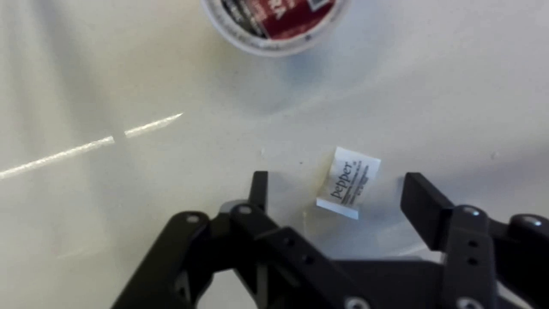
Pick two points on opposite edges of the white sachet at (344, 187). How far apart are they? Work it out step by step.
Actual size: about 3.7 cm
Opposite edges: (335, 212), (359, 153)
Apparent size = sqrt((359 - 335)^2 + (212 - 153)^2) = 64 px
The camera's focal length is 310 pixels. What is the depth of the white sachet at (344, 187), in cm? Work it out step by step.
Distance = focal length * actual size / apparent size = 310 * 3.7 / 64 = 17.9 cm
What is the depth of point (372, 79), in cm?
15.3
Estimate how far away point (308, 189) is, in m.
0.174
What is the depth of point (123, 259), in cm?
19.0
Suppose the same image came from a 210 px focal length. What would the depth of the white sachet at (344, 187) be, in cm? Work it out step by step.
Distance = focal length * actual size / apparent size = 210 * 3.7 / 64 = 12.1 cm
